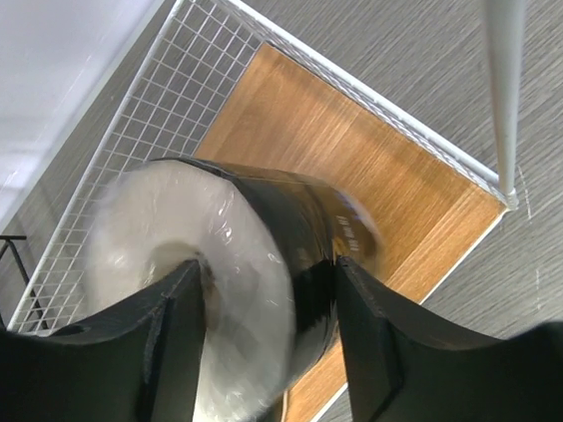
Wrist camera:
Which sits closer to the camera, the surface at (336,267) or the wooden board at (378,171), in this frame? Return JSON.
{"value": "surface at (336,267)"}
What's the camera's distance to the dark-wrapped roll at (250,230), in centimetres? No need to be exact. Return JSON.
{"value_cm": 12}
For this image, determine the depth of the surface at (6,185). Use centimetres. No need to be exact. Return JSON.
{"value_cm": 45}
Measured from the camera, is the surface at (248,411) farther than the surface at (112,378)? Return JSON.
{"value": true}
